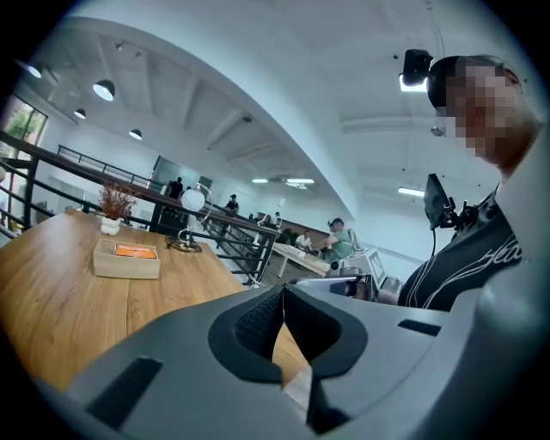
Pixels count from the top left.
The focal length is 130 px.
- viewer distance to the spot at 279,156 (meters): 5.10
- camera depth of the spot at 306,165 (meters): 2.43
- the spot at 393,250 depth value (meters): 3.95
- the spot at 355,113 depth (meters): 2.23
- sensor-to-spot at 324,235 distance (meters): 5.79
